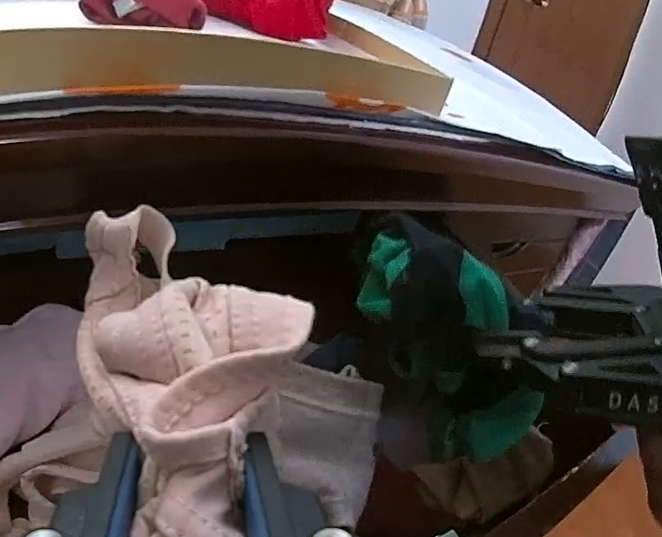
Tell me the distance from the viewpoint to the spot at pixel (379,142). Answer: 24.5 cm.
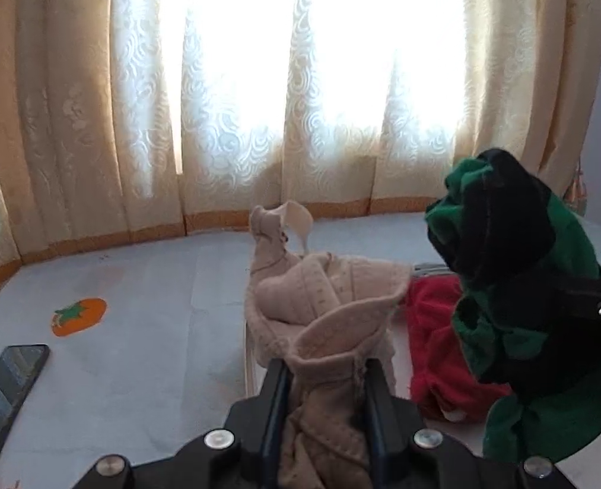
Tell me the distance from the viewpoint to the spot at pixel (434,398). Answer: 22.6 cm.
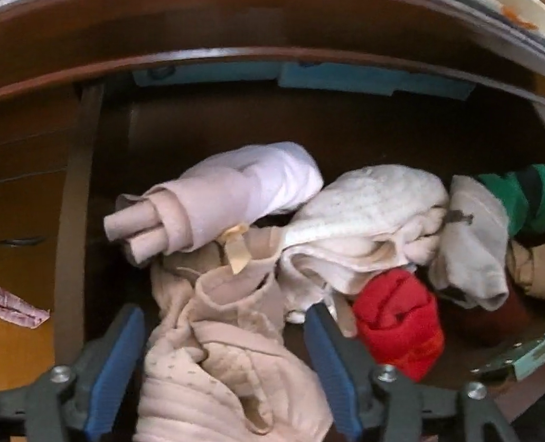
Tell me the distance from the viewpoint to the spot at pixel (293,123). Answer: 28.4 cm.
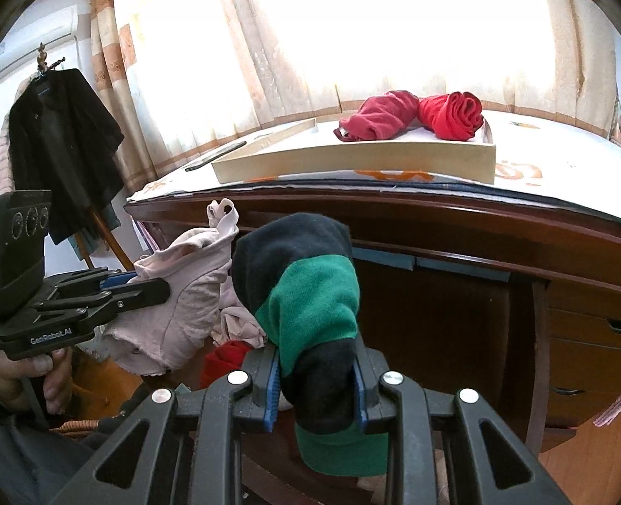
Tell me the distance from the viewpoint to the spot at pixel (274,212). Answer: 24.0 cm.
